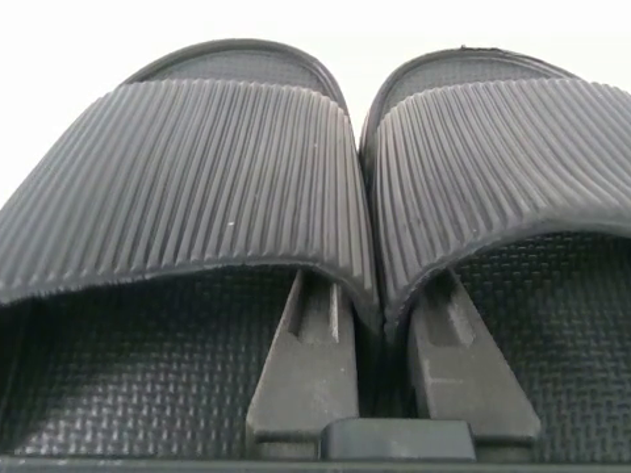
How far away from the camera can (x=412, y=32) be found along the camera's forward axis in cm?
31.1

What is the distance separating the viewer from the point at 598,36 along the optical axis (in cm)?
29.3

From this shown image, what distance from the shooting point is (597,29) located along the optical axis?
11.60 inches

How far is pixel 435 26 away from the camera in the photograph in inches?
12.32

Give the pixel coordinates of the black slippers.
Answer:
[237,158]
